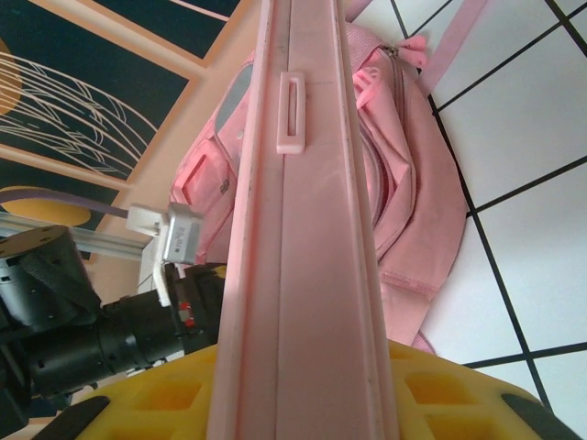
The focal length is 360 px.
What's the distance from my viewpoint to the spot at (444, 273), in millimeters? 255 millimeters
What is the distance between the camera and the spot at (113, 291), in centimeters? 90.6 centimeters
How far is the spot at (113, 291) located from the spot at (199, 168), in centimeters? 56.7 centimeters
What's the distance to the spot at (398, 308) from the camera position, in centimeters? 25.3 centimeters
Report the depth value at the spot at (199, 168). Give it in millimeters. 511 millimeters
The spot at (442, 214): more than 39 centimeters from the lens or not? no
